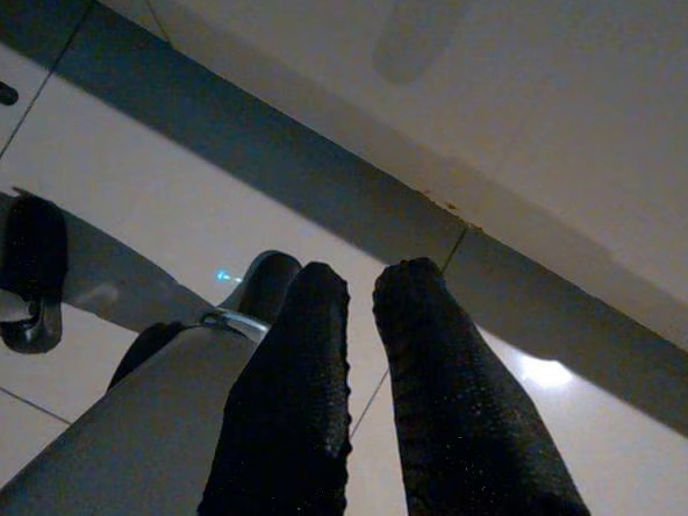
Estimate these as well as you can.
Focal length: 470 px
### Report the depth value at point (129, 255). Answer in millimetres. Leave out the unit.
600

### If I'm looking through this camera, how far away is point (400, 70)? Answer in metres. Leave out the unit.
0.311

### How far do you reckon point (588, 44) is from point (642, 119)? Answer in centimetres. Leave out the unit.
5.2

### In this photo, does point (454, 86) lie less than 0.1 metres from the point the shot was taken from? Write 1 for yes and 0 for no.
0

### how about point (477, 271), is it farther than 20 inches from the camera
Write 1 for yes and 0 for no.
1

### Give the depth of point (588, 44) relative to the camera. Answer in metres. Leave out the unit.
0.204

